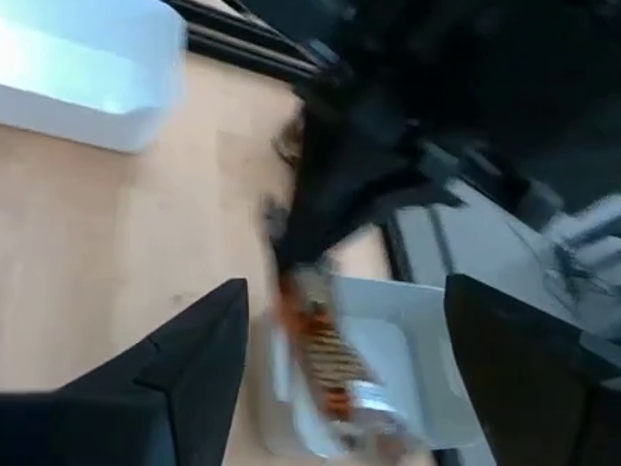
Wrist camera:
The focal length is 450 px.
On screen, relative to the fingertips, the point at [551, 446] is lower.
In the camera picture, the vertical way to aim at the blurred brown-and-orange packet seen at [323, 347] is down.
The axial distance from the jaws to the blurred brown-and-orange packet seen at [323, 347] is 4.4 centimetres.
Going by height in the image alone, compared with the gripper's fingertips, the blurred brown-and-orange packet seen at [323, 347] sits lower.
